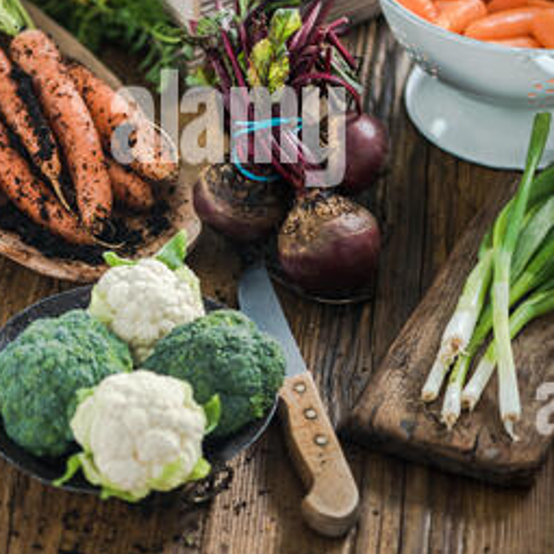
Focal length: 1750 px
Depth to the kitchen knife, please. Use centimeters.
roughly 108.7 cm

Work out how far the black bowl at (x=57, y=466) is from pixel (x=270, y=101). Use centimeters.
roughly 30.7 cm

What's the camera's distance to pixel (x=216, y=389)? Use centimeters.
roughly 104.6 cm

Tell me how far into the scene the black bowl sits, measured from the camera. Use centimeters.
roughly 104.3 cm

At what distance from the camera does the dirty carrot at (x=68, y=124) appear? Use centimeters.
roughly 127.4 cm

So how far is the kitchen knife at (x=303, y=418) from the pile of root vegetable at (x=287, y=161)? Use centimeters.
roughly 19.4 cm

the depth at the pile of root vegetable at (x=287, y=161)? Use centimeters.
roughly 119.7 cm

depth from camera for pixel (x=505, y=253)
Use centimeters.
roughly 114.5 cm

